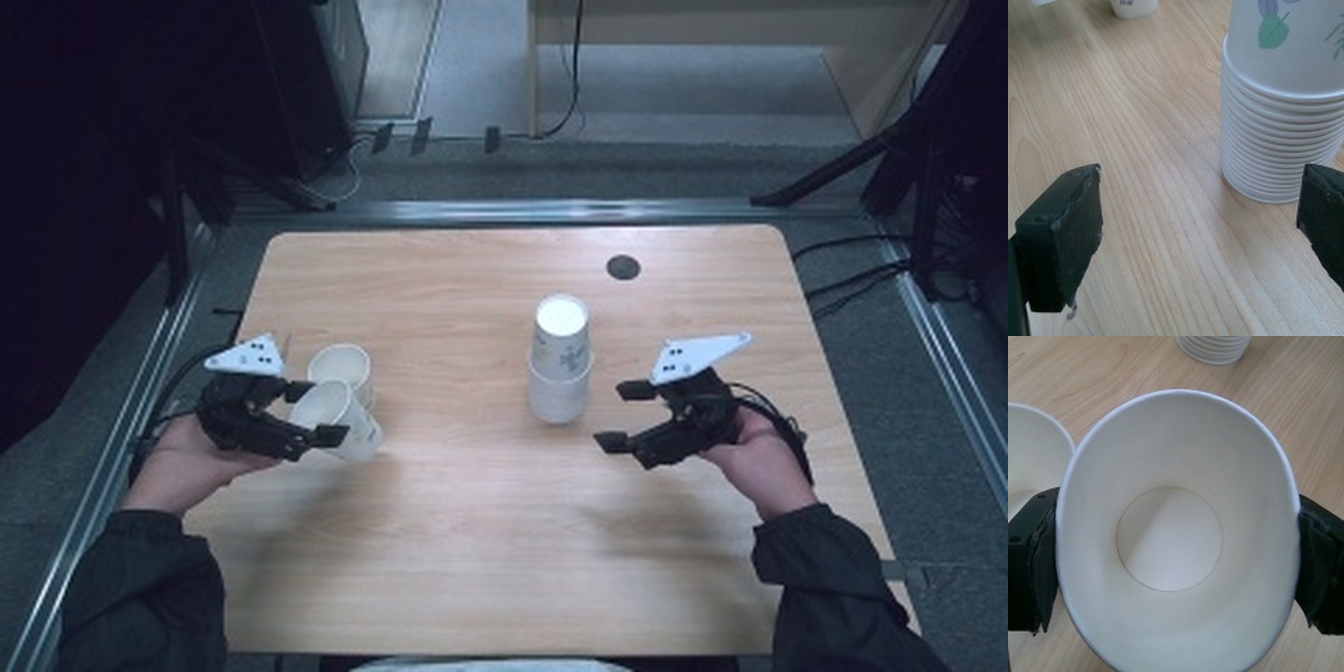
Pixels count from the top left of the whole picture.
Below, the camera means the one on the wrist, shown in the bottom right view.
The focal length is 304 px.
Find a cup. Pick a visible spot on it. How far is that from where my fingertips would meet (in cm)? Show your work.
Where the fingertips would meet: at (1163, 521), depth ≈ 11.2 cm
Cup: at (1175, 539), depth ≈ 13.9 cm
Forward = object depth - fingertip depth = 13.9 - 11.2 = 2.7 cm
Right of the fingertips ≈ 0.8 cm
Down from the fingertips ≈ 1.0 cm
Straight-line distance = √(forward² + right² + down²) = √(2.7² + 0.8² + 1.0²) = 3.0 cm
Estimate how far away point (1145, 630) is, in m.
0.095
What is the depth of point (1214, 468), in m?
0.116
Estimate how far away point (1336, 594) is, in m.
0.073
